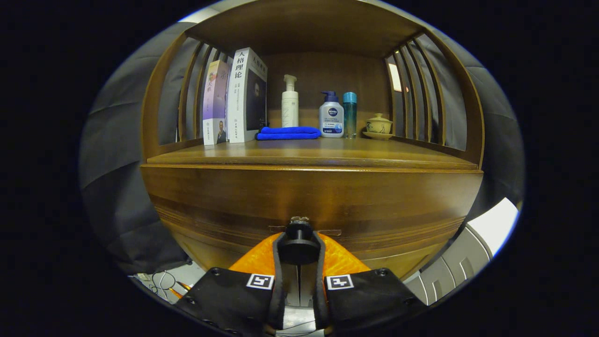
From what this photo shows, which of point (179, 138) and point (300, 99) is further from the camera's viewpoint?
point (300, 99)

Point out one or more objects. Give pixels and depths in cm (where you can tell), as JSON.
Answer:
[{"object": "white pump bottle", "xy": [289, 103], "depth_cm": 33.4}, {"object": "blue-and-white pump bottle", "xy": [331, 117], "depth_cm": 33.9}, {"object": "small lidded teacup", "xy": [378, 126], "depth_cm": 34.6}, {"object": "round black knob", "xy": [299, 242]}, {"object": "folded blue cloth", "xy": [288, 133], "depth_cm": 30.7}, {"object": "teal bottle", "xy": [349, 112], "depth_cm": 34.1}]

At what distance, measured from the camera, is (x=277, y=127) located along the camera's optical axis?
1.467 feet

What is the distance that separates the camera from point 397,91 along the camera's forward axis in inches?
13.39

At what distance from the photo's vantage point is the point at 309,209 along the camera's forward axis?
14.4 centimetres

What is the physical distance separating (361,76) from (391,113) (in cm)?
17.3

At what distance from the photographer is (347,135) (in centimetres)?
36.7

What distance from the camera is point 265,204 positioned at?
0.147m

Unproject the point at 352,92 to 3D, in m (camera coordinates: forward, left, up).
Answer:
(0.321, -0.124, 0.237)

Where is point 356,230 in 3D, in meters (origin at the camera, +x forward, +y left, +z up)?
(0.148, -0.057, -0.069)

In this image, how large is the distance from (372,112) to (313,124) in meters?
0.198

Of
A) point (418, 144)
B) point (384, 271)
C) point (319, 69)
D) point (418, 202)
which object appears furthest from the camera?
point (319, 69)

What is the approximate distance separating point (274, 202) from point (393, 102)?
482 millimetres

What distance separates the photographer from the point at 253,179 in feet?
0.463

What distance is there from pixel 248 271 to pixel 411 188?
0.163 meters

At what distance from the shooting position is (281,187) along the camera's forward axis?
5.54 inches

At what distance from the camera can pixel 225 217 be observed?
0.157 meters

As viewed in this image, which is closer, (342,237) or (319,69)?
(342,237)
